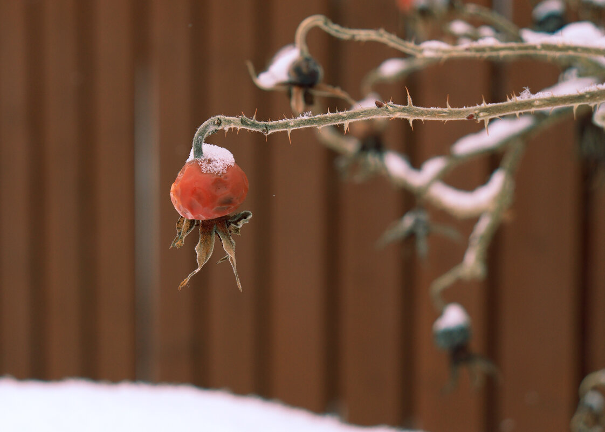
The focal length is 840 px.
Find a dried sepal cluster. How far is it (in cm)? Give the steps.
Pixel: (209, 238)
Endpoints: (170, 247), (252, 217)
Span in pixels = sqrt((252 - 170)^2 + (247 - 217)^2) = 87 px
True span: about 2.3 cm
Distance from the camera = focal length * true span / span in pixels = 840 * 2.3 / 87 = 22.2 cm
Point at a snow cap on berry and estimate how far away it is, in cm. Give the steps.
Pixel: (214, 159)
Endpoints: (189, 156), (234, 162)
Span in pixels = sqrt((234 - 189)^2 + (162 - 156)^2) = 45 px
True span: about 1.2 cm
Distance from the camera = focal length * true span / span in pixels = 840 * 1.2 / 45 = 22.4 cm
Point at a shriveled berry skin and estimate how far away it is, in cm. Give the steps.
Pixel: (207, 191)
Endpoints: (170, 194), (247, 187)
Span in pixels = sqrt((247 - 170)^2 + (194 - 187)^2) = 77 px
True span: about 2.0 cm
Distance from the camera = focal length * true span / span in pixels = 840 * 2.0 / 77 = 21.8 cm
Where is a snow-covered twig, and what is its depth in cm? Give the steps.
Pixel: (482, 230)
Endpoints: (440, 309), (524, 144)
Span in pixels = sqrt((524 - 440)^2 + (309 - 144)^2) = 185 px
True span: about 7.4 cm
Distance from the camera = focal length * true span / span in pixels = 840 * 7.4 / 185 = 33.6 cm
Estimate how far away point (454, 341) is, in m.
0.373
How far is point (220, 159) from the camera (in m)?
0.221
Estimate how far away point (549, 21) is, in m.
0.360
